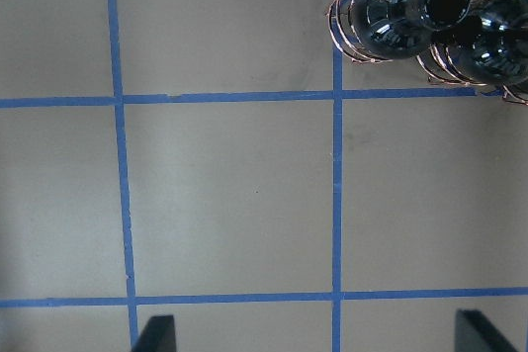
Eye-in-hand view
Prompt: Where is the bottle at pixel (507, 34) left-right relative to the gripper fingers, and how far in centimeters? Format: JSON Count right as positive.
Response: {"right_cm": 15.0}

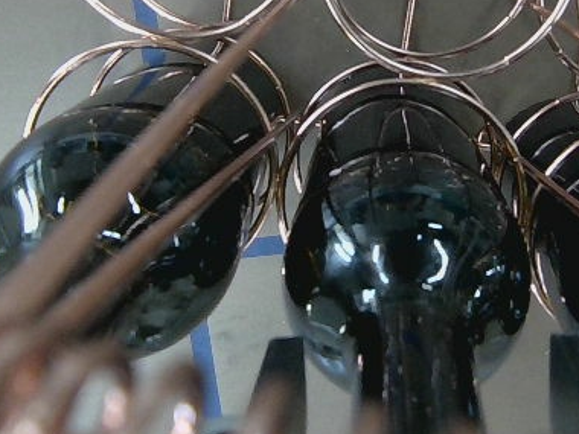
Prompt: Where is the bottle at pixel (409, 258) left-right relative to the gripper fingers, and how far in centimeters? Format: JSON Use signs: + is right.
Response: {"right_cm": -0.3}

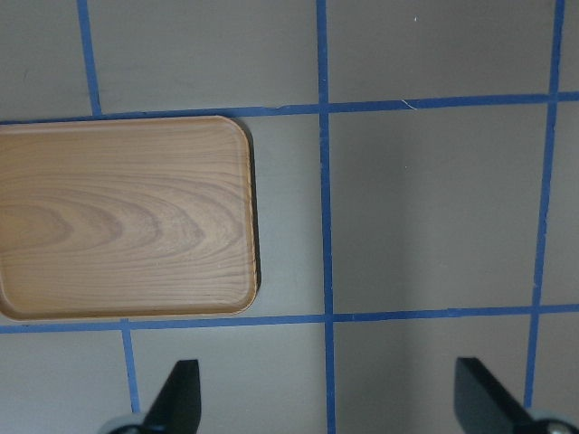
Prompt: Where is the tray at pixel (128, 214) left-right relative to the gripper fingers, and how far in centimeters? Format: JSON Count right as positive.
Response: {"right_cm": -19.9}

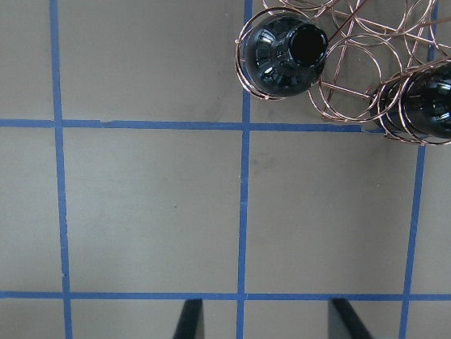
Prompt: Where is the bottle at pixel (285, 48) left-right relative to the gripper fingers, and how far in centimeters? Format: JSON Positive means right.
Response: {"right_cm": 1.9}

